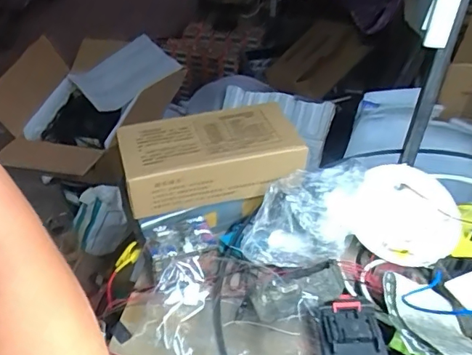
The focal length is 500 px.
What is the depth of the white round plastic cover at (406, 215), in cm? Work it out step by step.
Opposite edges: (351, 215), (460, 215)
Actual size: about 16.1 cm
Apparent size = 460 - 351 = 109 px
Depth = focal length * actual size / apparent size = 500 * 16.1 / 109 = 73.9 cm
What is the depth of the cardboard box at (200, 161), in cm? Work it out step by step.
Opposite edges: (123, 175), (305, 143)
Actual size: about 27.8 cm
Apparent size = sqrt((305 - 123)^2 + (175 - 143)^2) = 185 px
Depth = focal length * actual size / apparent size = 500 * 27.8 / 185 = 75.1 cm
